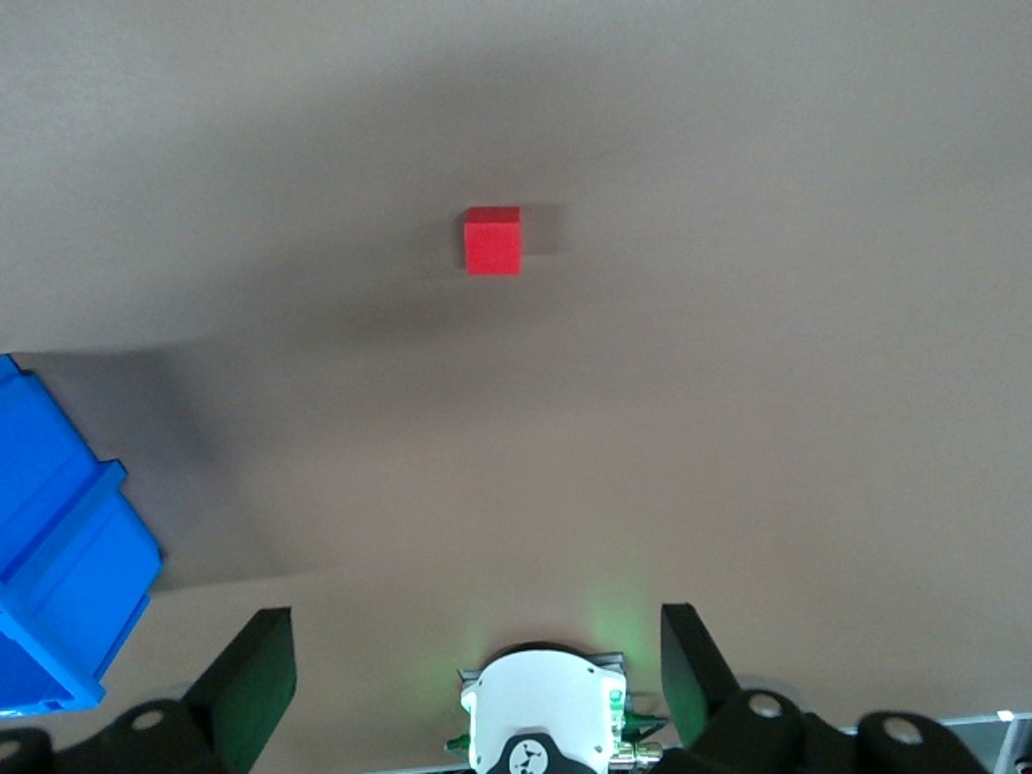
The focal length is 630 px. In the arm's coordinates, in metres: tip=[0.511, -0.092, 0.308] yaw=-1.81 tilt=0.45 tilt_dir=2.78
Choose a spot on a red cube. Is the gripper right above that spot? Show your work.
Red cube: pixel (492, 241)
Where the gripper would land: (524, 234)
Error right in the image ≈ -0.019 m
Error up in the image ≈ 0.006 m
Image right, in the arm's axes = (cos(yaw), sin(yaw)) = (cos(-1.81), sin(-1.81)) = (-0.237, -0.972)
Image up, in the arm's axes = (-sin(yaw), cos(yaw)) = (0.972, -0.237)
Move = error right × image right + error up × image up = -0.019 × (-0.237, -0.972) + 0.006 × (0.972, -0.237) = (0.010, 0.017) m
Goal = tip + move = (0.511, -0.092) + (0.010, 0.017) = (0.521, -0.075) m
Length of the move = √(0.010² + 0.017²) = 0.01972 m
Lined up (within 0.02 m)? 0.01972 < 0.02, so yes
